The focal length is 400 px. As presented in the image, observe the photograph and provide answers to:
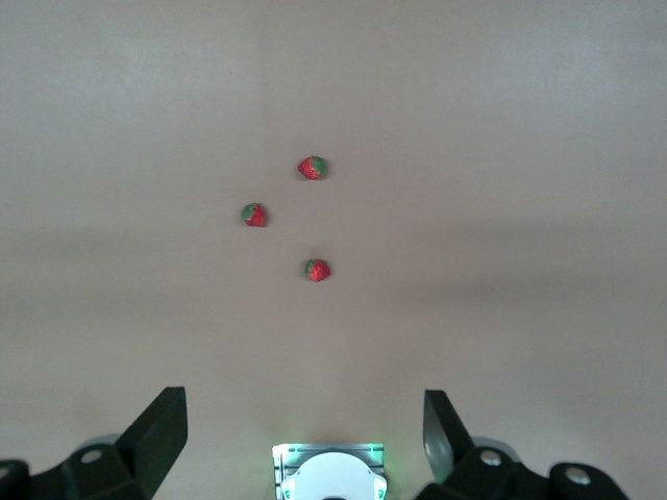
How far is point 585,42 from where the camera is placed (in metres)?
0.52

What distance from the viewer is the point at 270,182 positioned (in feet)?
1.88

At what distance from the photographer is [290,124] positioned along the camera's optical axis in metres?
0.55

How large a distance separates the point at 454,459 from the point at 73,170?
2.071ft

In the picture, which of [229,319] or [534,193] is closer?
[534,193]

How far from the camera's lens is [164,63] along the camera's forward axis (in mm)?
525

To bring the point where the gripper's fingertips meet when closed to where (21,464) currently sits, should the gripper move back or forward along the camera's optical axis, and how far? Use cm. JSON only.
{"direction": "back", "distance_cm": 2.6}

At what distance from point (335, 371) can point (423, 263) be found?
229 mm

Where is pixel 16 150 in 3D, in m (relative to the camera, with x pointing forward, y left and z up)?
(0.557, 0.447, 0.141)

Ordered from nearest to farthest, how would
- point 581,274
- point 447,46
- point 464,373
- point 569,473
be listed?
1. point 569,473
2. point 447,46
3. point 581,274
4. point 464,373

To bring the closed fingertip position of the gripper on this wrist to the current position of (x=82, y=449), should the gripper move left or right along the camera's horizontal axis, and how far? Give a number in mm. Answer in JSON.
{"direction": "left", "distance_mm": 58}

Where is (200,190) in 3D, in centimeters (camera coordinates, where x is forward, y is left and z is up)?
(57.5, 19.3, 8.8)

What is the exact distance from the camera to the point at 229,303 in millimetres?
625

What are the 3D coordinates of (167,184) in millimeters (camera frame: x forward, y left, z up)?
(572, 240, 95)

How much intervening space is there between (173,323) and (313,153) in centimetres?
34.4

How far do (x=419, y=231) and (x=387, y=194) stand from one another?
0.07 m

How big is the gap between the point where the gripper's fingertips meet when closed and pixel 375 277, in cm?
45.5

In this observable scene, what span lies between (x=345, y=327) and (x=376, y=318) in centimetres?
5.1

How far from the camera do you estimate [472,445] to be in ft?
0.38

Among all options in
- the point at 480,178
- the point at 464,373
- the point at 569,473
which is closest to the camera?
the point at 569,473

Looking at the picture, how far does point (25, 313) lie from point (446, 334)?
2.184 ft

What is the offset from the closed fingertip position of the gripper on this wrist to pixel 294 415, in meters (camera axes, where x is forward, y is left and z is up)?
(0.520, 0.060, -0.219)

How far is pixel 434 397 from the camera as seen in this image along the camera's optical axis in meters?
0.14

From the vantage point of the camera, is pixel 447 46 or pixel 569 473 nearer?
pixel 569 473

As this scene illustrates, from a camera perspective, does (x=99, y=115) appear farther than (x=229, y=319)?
No

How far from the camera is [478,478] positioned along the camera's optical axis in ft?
0.32

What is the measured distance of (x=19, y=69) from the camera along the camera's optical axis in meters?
0.53
